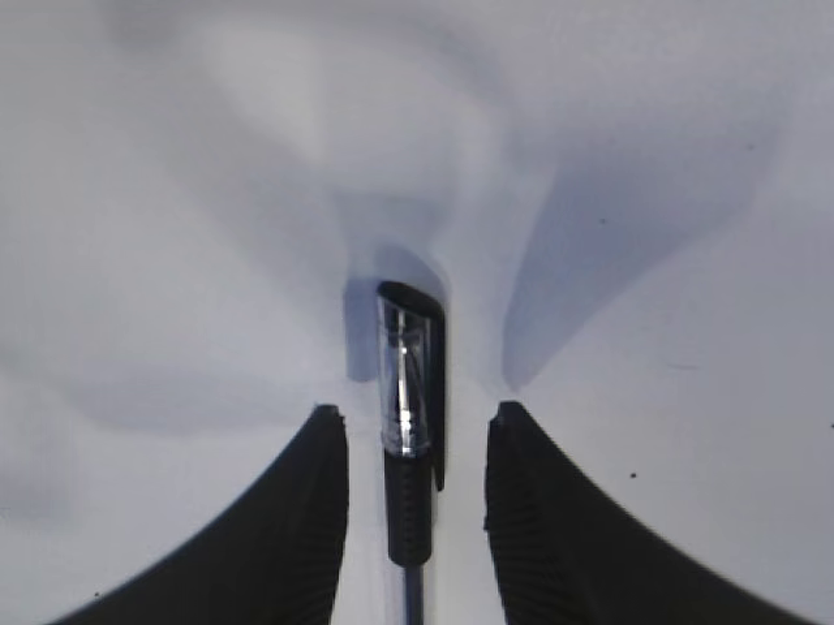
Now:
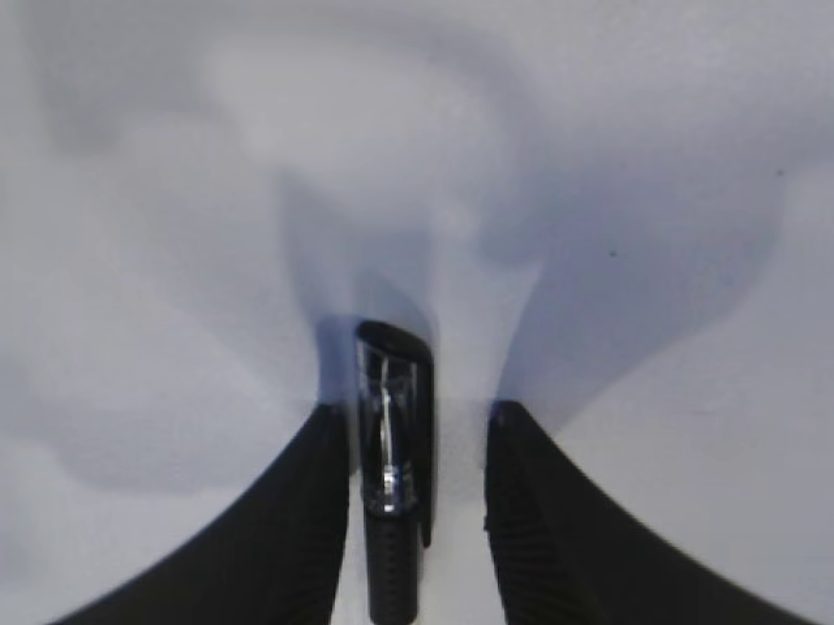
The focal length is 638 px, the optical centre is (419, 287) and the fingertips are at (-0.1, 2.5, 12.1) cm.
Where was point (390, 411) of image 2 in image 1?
[406, 362]
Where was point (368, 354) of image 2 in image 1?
[387, 310]
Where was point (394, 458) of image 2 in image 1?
[410, 405]
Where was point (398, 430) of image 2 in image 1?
[413, 379]
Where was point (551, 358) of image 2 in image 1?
[547, 318]
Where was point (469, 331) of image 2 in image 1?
[476, 292]
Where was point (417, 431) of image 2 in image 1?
[431, 380]
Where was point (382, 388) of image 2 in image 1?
[399, 340]
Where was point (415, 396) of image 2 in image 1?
[429, 348]
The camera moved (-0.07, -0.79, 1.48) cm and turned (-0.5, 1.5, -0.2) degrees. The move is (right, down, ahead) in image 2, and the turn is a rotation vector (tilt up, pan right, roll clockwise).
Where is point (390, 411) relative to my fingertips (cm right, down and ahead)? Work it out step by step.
Same point in image 1: (406, 362)
Lens distortion: small
Corrected for the turn = (406, 362) rotated by (0.5, -1.5, 0.2) degrees = (389, 356)
Parallax in y = 356 − 411 = -55 px
Pixels from centre = 356 − 287 = 69 px
Depth = (focal length × move down − pixels from centre × move ahead) / parallax = (638 × (-0.79) − 69 × 1.48) / (-55) = (-504.02 − 102.12) / (-55) = -606.14 / (-55) = 11.0 cm
Right of the camera = (x − centre x) × depth / focal length = (390 − 419) × 11.0 / 638 = -0.5 cm
Down from the camera = (y − centre y) × depth / focal length = (411 − 287) × 11.0 / 638 = 2.1 cm
From the fingertips = (right, down, depth) − fingertips = (-0.5, 2.1, 11.0) − (-0.1, 2.5, 12.1) = (-0.4, -0.4, -1.1) cm
Between the fingers? yes
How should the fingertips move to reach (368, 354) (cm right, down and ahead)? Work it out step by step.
Same point in image 1: (387, 310)
Lens distortion: small
Corrected for the turn = (387, 310) rotated by (0.5, -1.5, 0.2) degrees = (370, 304)
Parallax in y = 304 − 354 = -50 px
Pixels from centre = 304 − 287 = 17 px
Depth = (focal length × move down − pixels from centre × move ahead) / parallax = (638 × (-0.79) − 17 × 1.48) / (-50) = (-504.02 − 25.16) / (-50) = -529.18 / (-50) = 10.6 cm
Right of the camera = (x − centre x) × depth / focal length = (368 − 419) × 10.6 / 638 = -0.8 cm
Down from the camera = (y − centre y) × depth / focal length = (354 − 287) × 10.6 / 638 = 1.1 cm
From the fingertips = (right, down, depth) − fingertips = (-0.8, 1.1, 10.6) − (-0.1, 2.5, 12.1) = (-0.7, -1.4, -1.5) cm
Between the fingers? no
